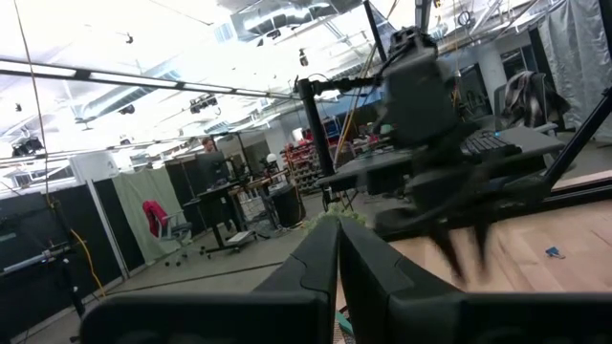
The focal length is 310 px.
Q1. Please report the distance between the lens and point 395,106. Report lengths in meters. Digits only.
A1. 0.29

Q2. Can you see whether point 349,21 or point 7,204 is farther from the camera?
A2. point 349,21

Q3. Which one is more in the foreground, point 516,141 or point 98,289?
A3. point 516,141

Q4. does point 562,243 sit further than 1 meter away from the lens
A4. Nope.

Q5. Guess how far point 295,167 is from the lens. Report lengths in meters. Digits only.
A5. 4.40

